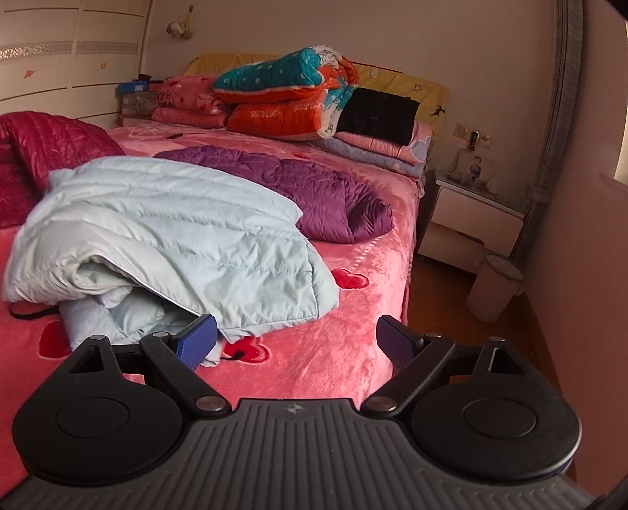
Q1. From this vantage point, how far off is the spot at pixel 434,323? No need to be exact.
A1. 43 in

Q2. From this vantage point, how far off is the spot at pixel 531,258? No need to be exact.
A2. 50 in

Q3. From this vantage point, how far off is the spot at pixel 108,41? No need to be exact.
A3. 67 in

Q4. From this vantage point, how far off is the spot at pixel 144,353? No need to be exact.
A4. 3 in

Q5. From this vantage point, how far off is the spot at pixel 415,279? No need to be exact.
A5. 54 in

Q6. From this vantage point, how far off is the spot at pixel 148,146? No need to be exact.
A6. 39 in

